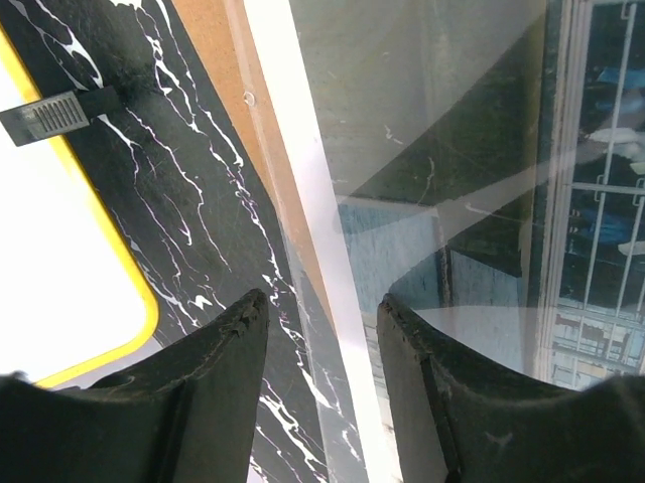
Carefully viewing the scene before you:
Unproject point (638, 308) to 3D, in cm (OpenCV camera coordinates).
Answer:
(7.4, 1.6, 9.9)

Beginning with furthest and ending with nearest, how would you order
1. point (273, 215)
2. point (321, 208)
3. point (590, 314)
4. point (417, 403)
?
point (273, 215), point (321, 208), point (590, 314), point (417, 403)

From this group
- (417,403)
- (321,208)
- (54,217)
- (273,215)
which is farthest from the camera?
(54,217)

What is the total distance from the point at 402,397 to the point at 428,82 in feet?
0.243

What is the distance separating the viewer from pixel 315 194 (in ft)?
0.459

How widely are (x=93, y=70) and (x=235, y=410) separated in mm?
149

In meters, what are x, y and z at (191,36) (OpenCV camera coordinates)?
(-0.039, -0.061, 0.131)

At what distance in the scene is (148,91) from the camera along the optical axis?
16.2cm

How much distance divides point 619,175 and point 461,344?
0.047m

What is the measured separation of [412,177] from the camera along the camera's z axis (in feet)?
0.379

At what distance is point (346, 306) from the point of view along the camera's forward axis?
0.541 ft

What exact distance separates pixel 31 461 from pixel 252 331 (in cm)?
8.1

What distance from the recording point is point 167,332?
294 mm

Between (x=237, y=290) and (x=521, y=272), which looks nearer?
(x=521, y=272)

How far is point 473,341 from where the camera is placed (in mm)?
136

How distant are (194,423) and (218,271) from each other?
142 mm

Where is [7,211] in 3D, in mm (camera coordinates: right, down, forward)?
(-129, -12, 179)

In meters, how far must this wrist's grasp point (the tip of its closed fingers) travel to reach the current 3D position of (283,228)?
0.030

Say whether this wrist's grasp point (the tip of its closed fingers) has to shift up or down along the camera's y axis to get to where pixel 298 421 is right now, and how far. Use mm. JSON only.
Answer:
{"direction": "down", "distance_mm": 86}

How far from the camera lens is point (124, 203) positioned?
0.737ft

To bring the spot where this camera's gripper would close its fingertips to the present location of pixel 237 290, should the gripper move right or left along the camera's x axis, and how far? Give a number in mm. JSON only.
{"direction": "left", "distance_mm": 41}

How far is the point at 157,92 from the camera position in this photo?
16.0 centimetres

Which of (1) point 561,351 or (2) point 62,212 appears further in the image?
(2) point 62,212

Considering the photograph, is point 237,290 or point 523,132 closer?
point 523,132

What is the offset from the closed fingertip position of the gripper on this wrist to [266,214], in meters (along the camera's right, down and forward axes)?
(-0.021, -0.029, 0.015)

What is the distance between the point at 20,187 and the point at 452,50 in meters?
0.173

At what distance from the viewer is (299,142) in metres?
0.131
